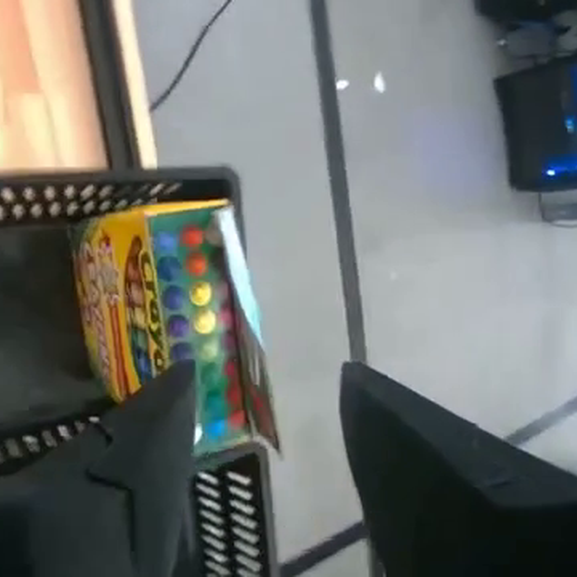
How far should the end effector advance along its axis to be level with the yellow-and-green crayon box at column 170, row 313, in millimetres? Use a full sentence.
The gripper's remaining advance to be level with the yellow-and-green crayon box at column 170, row 313 is 37 mm.

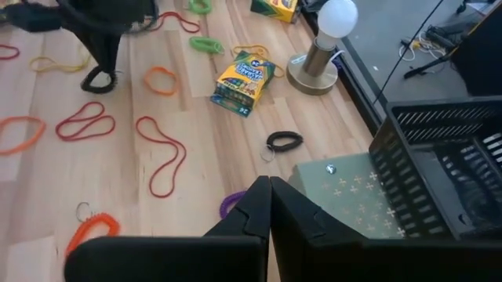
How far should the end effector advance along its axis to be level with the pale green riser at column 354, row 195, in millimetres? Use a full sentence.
The gripper's remaining advance to be level with the pale green riser at column 354, row 195 is 83 mm.

